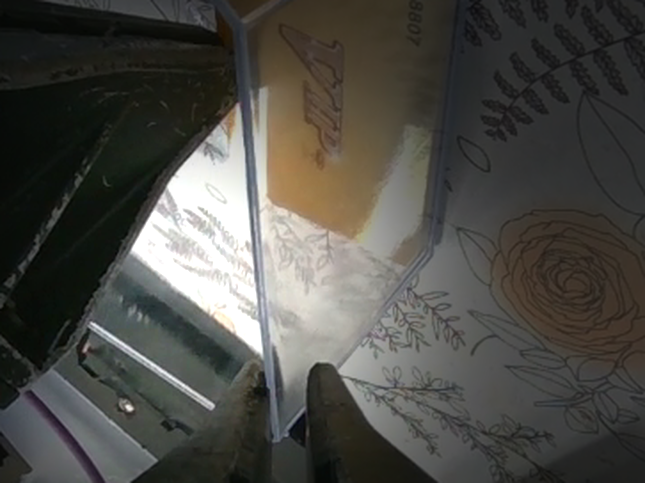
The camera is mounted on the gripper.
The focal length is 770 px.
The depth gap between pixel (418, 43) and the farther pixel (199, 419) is 7 inches.
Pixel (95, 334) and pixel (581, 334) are 9 inches apart.
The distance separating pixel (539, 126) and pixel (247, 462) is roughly 3 inches.
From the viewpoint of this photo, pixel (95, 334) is 14 inches away.
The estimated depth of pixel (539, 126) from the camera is 6 inches.
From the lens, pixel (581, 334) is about 7 inches away.
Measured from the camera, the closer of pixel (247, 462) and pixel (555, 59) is pixel (247, 462).
